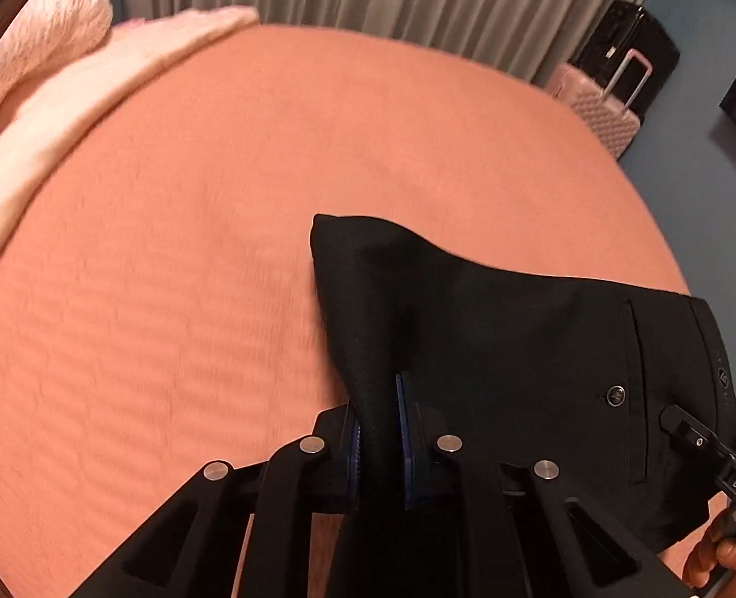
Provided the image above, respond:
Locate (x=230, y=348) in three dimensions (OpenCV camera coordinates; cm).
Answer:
(-8.3, 2.9, 17.4)

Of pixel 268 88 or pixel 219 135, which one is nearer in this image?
pixel 219 135

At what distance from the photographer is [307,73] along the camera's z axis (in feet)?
1.306

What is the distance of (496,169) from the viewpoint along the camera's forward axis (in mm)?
353

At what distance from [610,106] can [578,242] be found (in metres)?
1.164

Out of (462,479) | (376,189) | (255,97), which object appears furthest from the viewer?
(255,97)

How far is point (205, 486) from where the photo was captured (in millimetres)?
61

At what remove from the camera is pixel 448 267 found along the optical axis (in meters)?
0.219

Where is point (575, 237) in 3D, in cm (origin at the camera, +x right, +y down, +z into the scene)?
(25.9, -7.9, 32.5)

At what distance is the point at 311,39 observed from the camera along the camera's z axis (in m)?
0.524

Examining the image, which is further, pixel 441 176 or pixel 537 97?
pixel 537 97

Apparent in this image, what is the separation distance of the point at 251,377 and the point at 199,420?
0.041 meters

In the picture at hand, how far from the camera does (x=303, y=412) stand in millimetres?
165

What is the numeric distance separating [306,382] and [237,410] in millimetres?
44

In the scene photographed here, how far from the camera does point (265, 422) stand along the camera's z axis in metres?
0.157

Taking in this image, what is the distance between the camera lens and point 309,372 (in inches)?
7.02

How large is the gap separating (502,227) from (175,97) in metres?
0.458

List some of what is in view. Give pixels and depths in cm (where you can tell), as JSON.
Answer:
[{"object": "button", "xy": [616, 396]}, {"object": "folded pink blanket", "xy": [102, 97]}, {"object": "salmon bed sheet", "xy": [188, 248], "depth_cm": 20.1}, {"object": "black suitcase", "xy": [628, 41]}, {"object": "pink suitcase", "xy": [601, 112], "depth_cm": 86.2}]
